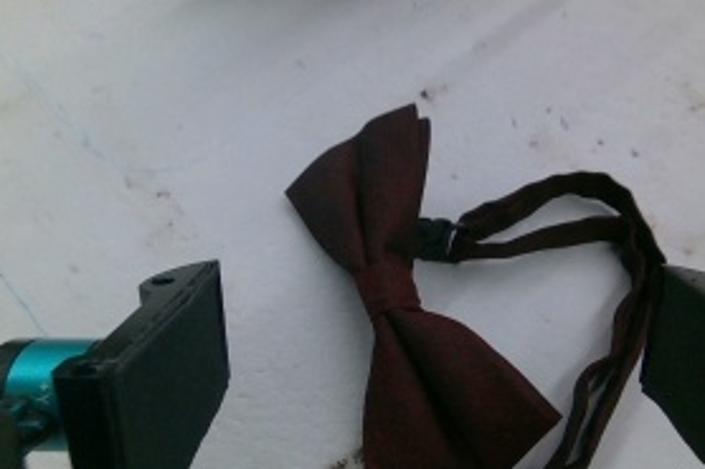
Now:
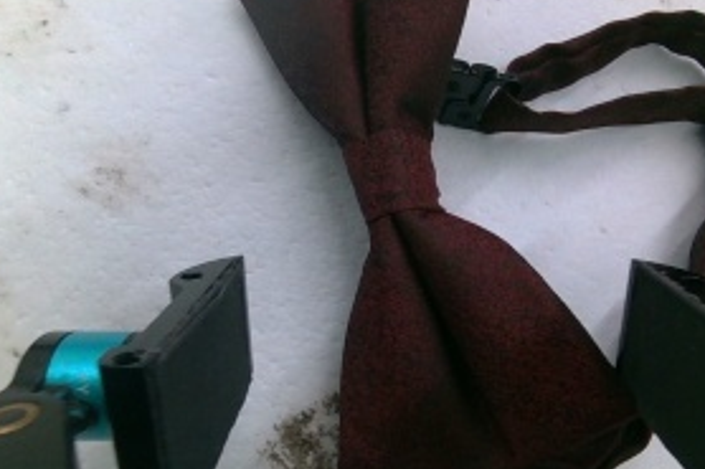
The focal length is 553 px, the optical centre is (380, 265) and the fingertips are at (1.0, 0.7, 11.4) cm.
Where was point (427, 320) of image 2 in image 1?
[414, 377]
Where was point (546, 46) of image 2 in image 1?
[485, 203]
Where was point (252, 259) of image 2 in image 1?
[300, 358]
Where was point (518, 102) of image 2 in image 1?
[469, 240]
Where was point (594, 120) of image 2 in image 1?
[526, 246]
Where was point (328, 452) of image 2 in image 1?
out of view
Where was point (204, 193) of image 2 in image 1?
[267, 318]
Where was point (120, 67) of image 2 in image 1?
[214, 245]
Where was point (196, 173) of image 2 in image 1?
[262, 306]
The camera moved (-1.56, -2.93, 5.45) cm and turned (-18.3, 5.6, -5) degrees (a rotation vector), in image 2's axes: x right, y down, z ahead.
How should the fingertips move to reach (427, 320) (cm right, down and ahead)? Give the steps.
Same point in image 1: (414, 377)
Lens distortion: small
Corrected for the turn = (414, 377) rotated by (18.3, -5.6, 5) degrees = (357, 199)
Shift in y = 199 - 320 = -121 px
Pixels from centre = 199 - 265 = -66 px
Depth = (focal length × move down - pixels from centre × move ahead) / shift = (553 × (-2.93) - (-66) × 5.45) / (-121) = (-1620.29 - (-359.7)) / (-121) = -1260.59 / (-121) = 10.4 cm
Right of the camera = (x - centre x) × depth / focal length = (427 - 380) × 10.4 / 553 = 0.9 cm
Down from the camera = (y - centre y) × depth / focal length = (320 - 265) × 10.4 / 553 = 1.0 cm
From the fingertips = (right, down, depth) - fingertips = (0.9, 1.0, 10.4) - (1.0, 0.7, 11.4) = (-0.1, 0.3, -1.0) cm
If I closed now, would that point be between the fingertips? yes
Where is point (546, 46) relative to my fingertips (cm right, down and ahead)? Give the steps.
Same point in image 1: (485, 203)
Lens distortion: small
Corrected for the turn = (485, 203) rotated by (18.3, -5.6, 5) degrees = (450, 21)
Shift in x = 450 - 546 = -96 px
Pixels from centre = 450 - 380 = 70 px
Depth = (focal length × move right - pixels from centre × move ahead) / shift = (553 × (-1.56) - 70 × 5.45) / (-96) = (-862.68 - 381.5) / (-96) = -1244.18 / (-96) = 13.0 cm
Right of the camera = (x - centre x) × depth / focal length = (546 - 380) × 13.0 / 553 = 3.9 cm
Down from the camera = (y - centre y) × depth / focal length = (46 - 265) × 13.0 / 553 = -5.1 cm
From the fingertips = (right, down, depth) - fingertips = (3.9, -5.1, 13.0) - (1.0, 0.7, 11.4) = (2.9, -5.8, 1.6) cm
If I closed now, would that point be between the fingertips? no
